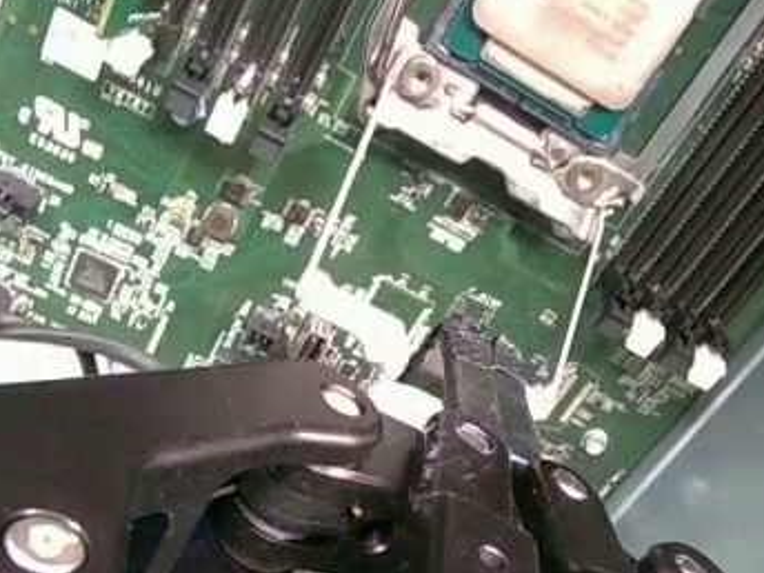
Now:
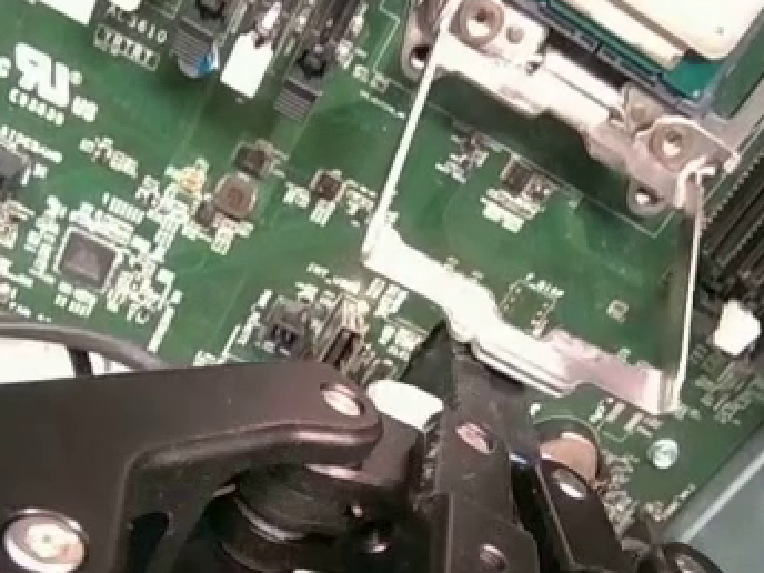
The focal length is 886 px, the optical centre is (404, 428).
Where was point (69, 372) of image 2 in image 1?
[77, 372]
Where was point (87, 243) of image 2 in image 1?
[94, 261]
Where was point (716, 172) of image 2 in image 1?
[625, 202]
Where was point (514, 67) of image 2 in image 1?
[449, 118]
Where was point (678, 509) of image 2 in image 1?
[610, 491]
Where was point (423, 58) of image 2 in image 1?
[373, 110]
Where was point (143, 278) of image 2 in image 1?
[142, 291]
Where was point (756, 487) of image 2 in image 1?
[675, 471]
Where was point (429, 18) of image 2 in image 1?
[379, 77]
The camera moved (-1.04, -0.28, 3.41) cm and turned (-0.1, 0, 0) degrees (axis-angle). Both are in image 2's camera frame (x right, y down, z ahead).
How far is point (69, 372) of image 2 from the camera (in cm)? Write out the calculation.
Match in image 1: (77, 372)
Lens distortion: small
With the camera's turn undone = (77, 372) rotated by (0.1, 0, 0) degrees = (77, 370)
Disparity in x = 77 − 69 = 8 px, too small to triangulate
Estimated depth ≈ 22.6 cm
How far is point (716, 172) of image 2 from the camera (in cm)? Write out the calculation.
Match in image 1: (625, 202)
Lens distortion: small
With the camera's turn undone = (625, 202) rotated by (0.1, 0, 0) degrees = (625, 200)
Disparity in x = 625 − 716 = -91 px
Pixels from centre = 625 − 404 = 221 px
Depth = (focal length × move right − pixels from centre × move ahead) / disparity = (886 × (-1.04) − 221 × 3.41) / (-91) = (-921.44 − 753.61) / (-91) = -1675.05 / (-91) = 18.4 cm
